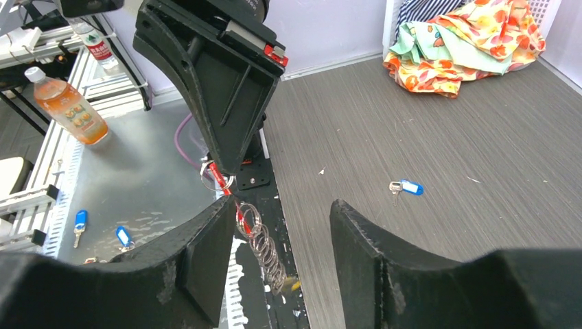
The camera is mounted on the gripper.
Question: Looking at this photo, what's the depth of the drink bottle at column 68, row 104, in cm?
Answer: approx. 66.3 cm

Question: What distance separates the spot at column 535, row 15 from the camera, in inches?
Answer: approx. 26.4 in

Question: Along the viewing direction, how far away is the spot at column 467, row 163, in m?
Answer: approx. 0.592 m

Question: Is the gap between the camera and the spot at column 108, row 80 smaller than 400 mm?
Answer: no

